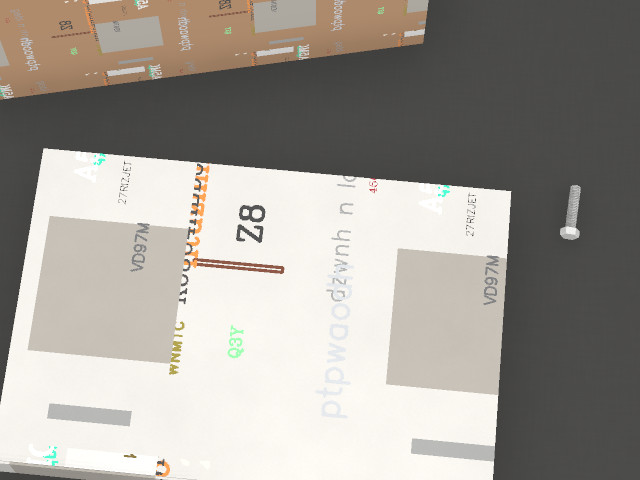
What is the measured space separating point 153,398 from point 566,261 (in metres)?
0.202

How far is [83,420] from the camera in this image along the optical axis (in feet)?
2.446

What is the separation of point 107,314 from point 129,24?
13.1cm

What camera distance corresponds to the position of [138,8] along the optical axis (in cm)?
75.5

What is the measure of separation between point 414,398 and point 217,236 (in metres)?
0.117

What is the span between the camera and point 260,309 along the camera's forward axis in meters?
0.764

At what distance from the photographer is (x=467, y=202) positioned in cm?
78.2

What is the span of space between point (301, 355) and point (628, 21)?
239mm

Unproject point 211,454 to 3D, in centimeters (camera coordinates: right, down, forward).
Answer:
(-4.7, 9.3, 74.0)

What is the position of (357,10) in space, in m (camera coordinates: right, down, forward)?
(0.017, -0.106, 0.788)

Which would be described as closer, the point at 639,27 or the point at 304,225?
the point at 304,225

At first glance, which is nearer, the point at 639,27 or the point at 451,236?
the point at 451,236

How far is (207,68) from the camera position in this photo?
2.692ft

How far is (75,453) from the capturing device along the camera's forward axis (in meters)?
0.740

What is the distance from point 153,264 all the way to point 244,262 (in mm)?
41

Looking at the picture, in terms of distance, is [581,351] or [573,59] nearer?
[581,351]

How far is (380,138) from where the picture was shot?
813 mm

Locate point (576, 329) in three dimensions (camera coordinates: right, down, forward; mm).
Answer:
(118, 41, 780)

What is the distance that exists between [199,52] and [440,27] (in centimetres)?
12.1

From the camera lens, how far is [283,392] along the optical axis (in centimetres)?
75.0

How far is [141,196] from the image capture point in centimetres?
78.3
